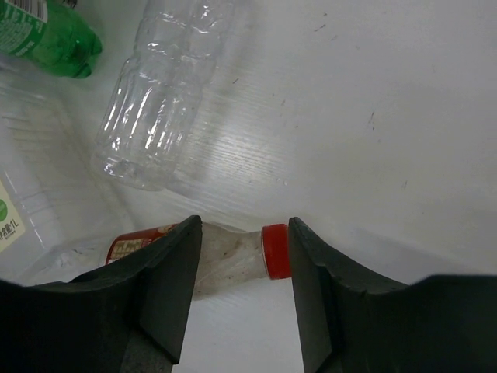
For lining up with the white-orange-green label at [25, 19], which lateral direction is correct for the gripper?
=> left
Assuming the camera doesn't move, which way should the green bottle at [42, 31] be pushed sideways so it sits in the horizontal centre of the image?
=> right
